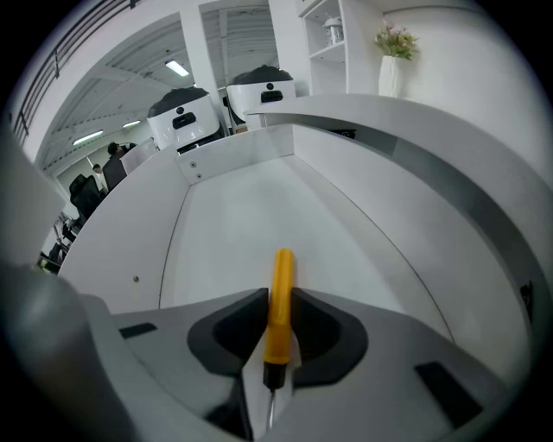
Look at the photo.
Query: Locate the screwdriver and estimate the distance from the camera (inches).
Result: 280,285, 4.3 in
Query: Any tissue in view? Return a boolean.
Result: False
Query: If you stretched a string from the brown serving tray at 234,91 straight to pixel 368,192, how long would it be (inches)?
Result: The camera can't see the brown serving tray from here.
